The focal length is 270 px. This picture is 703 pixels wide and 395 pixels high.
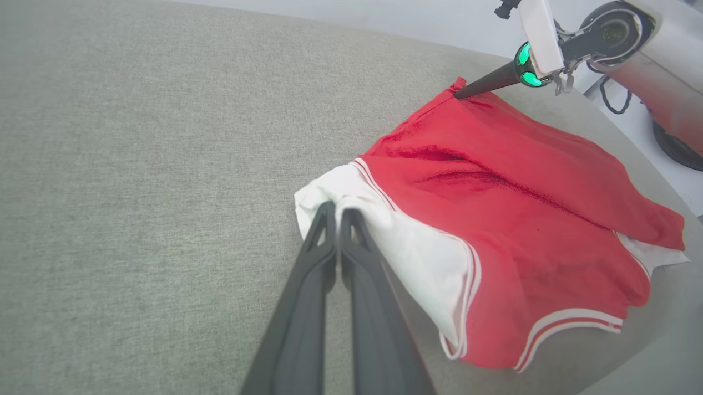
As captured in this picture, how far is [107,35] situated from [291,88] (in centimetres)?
18.4

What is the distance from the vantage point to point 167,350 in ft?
0.461

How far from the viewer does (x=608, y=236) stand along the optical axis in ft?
0.937

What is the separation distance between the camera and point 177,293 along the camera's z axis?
153mm

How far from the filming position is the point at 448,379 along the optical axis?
17.8cm

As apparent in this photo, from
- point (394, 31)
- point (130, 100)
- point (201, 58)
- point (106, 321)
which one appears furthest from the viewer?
point (394, 31)

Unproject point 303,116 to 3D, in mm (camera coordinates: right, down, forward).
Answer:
(-44, -75, 247)

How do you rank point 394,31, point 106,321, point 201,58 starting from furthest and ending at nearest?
point 394,31, point 201,58, point 106,321

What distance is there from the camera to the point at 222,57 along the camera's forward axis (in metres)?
0.265

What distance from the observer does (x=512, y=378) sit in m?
0.193

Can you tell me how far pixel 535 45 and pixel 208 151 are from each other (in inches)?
12.75

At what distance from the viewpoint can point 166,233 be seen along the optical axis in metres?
0.165

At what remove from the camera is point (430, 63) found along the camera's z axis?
391mm

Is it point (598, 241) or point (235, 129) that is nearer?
point (235, 129)

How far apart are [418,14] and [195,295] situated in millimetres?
699

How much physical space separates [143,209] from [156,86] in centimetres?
11.9

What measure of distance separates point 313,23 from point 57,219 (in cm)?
35.5

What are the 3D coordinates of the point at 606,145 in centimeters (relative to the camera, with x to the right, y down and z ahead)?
(41.3, -8.4, 42.6)

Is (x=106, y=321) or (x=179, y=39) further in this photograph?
(x=179, y=39)

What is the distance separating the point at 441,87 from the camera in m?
0.353

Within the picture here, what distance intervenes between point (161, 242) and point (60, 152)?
98 millimetres

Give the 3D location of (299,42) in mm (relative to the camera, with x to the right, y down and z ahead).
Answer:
(-63, -188, 323)
